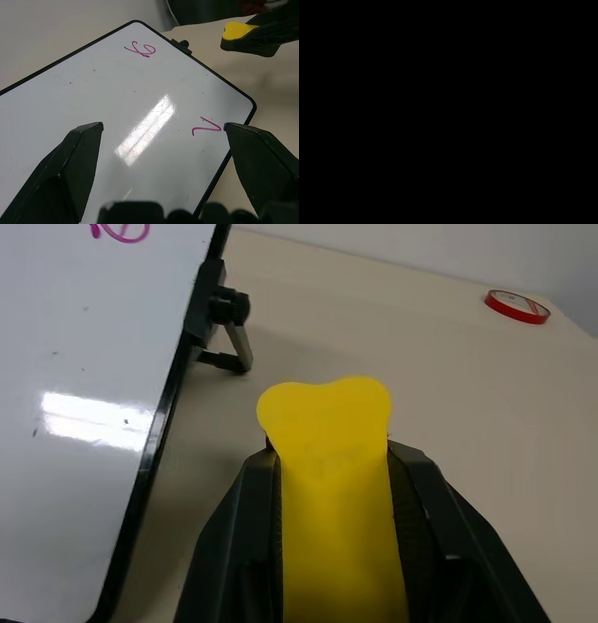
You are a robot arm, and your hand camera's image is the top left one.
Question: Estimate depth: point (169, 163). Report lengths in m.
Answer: 0.16 m

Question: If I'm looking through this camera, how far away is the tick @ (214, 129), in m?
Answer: 0.19 m

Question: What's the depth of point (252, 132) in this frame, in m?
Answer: 0.08 m

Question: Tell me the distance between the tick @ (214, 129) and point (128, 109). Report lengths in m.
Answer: 0.09 m

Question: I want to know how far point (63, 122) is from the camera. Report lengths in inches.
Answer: 6 in

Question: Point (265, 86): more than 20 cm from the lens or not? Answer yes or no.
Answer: yes

